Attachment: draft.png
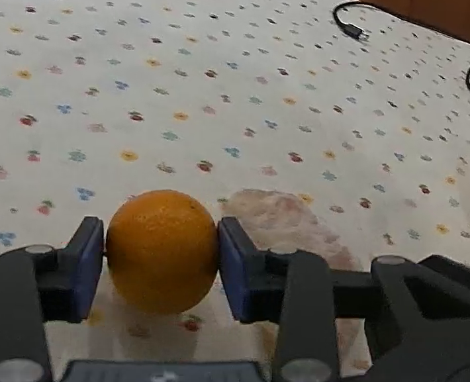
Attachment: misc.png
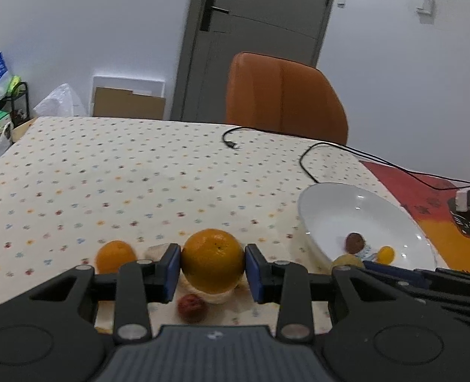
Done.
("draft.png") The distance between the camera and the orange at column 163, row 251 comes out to 13.7 cm.
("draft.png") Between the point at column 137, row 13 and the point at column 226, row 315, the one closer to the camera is the point at column 226, row 315.
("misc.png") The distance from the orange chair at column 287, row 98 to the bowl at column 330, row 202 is 50.5 cm.
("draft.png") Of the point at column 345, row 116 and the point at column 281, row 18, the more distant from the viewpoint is the point at column 281, row 18.
